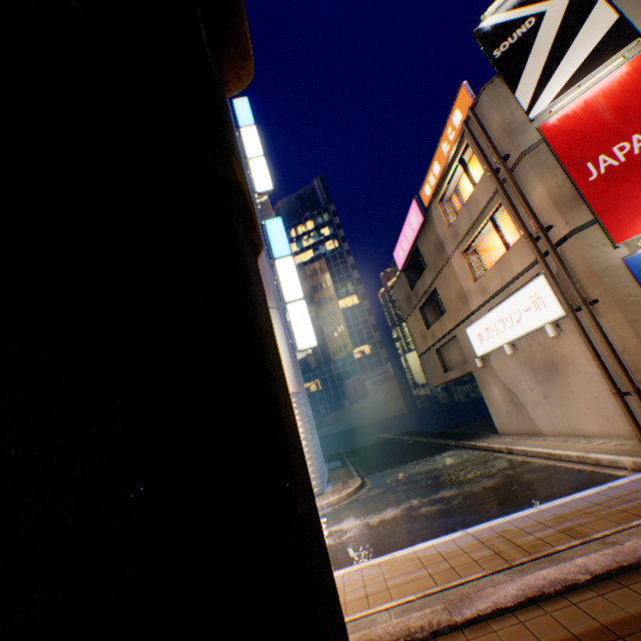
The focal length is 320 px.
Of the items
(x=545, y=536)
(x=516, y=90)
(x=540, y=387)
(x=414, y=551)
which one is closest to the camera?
(x=545, y=536)

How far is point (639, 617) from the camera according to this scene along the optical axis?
9.57ft

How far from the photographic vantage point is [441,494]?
9.67m

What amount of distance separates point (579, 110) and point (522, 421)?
11.4 m

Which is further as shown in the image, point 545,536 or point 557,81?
point 557,81

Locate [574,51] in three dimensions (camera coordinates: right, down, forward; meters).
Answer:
(7.30, -7.74, 9.22)

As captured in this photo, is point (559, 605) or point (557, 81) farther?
point (557, 81)

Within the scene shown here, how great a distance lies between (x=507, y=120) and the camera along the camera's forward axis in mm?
10438

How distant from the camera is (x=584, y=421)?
34.4 feet

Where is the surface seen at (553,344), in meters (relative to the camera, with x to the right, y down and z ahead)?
(7.93, 0.80, 10.91)

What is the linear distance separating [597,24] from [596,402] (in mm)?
10776

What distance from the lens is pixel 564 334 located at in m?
10.3

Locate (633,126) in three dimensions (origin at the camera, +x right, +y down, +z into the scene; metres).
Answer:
(8.09, -5.01, 8.29)

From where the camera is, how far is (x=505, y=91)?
10.5 m

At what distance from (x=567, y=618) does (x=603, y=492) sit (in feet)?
13.8

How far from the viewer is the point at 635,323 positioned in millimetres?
8164

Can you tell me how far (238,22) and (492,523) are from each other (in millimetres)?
9139

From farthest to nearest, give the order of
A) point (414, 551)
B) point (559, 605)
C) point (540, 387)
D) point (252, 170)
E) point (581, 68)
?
point (252, 170)
point (540, 387)
point (581, 68)
point (414, 551)
point (559, 605)

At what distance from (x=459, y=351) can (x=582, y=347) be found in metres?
8.73

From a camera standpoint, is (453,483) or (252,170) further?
(252,170)

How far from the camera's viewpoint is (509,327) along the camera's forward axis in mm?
12609

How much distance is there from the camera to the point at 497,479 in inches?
375

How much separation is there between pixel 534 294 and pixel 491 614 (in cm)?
999
